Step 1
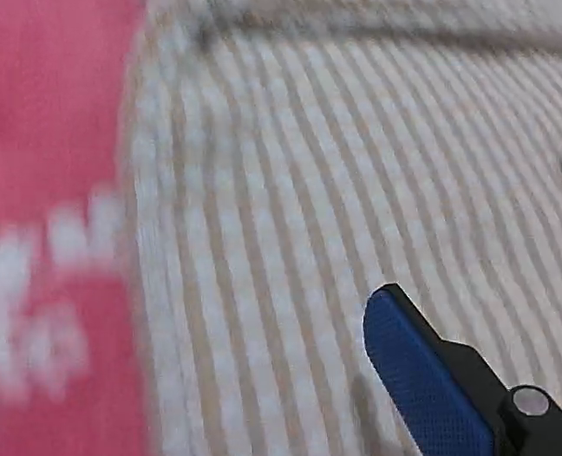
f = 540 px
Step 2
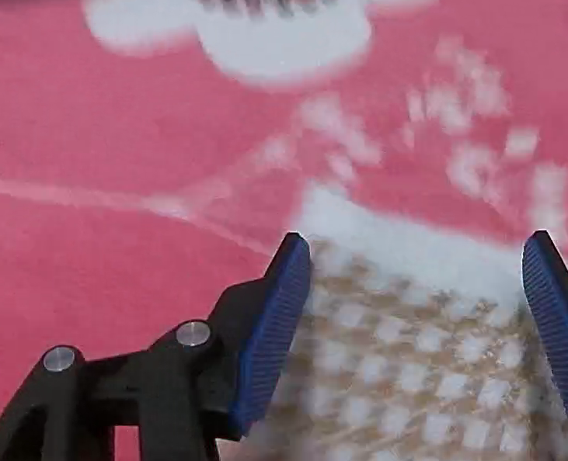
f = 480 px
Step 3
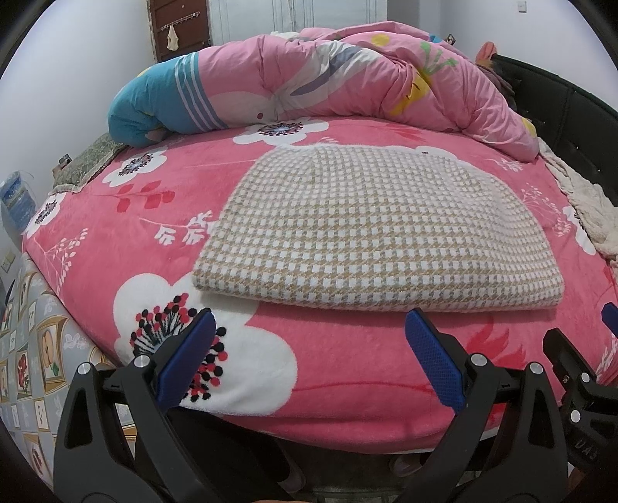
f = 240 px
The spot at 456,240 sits 0.21 meters from the camera.
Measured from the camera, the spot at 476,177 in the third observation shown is 0.29 meters away.
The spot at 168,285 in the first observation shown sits 0.14 meters from the camera.
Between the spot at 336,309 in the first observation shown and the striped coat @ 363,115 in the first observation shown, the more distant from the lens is the striped coat @ 363,115 in the first observation shown.
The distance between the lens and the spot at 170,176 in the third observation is 0.44 meters.
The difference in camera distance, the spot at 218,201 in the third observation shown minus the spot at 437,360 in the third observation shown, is 0.28 meters.
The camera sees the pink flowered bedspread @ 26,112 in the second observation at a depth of 0.25 meters.
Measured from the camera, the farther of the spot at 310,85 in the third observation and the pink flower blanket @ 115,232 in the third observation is the spot at 310,85 in the third observation.
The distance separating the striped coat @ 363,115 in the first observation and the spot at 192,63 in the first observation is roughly 0.07 meters.
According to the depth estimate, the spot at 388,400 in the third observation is 0.17 meters from the camera.
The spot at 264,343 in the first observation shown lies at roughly 0.15 meters from the camera.
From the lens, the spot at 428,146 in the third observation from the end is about 0.20 meters away.
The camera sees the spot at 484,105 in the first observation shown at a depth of 0.22 meters.
